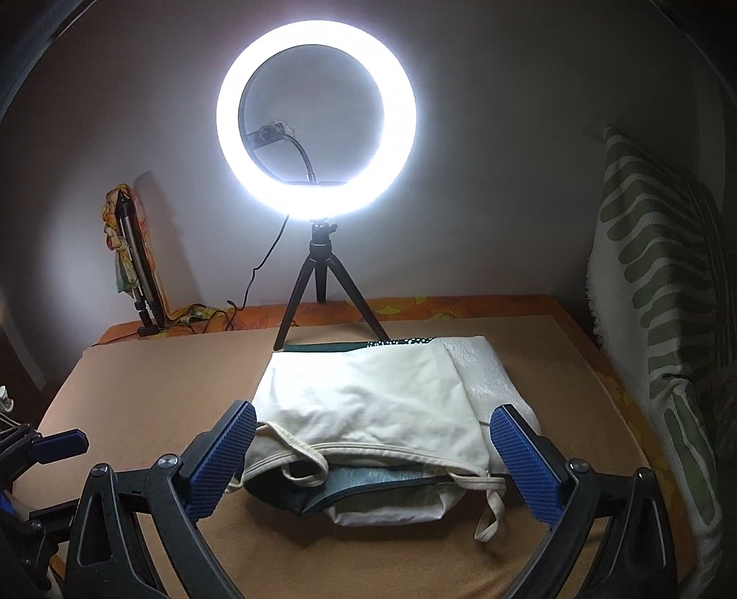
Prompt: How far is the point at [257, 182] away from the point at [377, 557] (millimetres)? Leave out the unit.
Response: 462

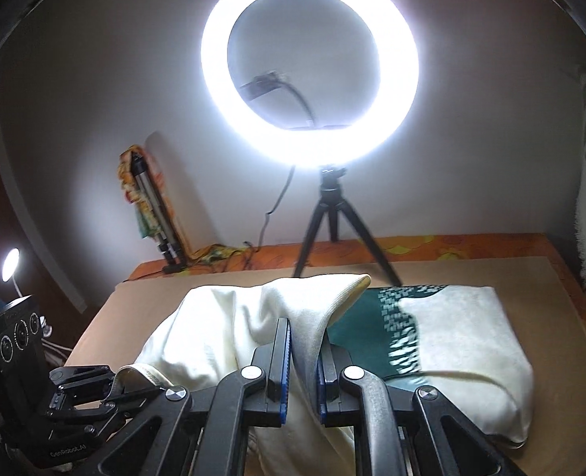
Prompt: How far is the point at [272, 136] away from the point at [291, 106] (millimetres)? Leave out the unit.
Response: 51

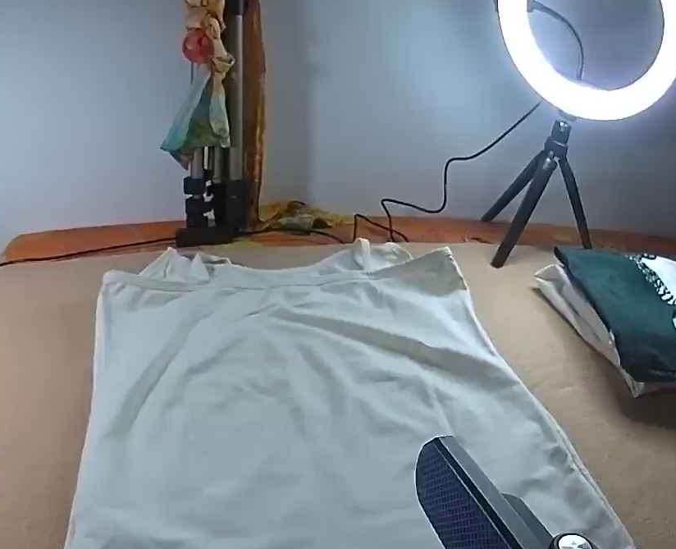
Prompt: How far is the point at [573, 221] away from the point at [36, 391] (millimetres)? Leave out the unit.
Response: 821

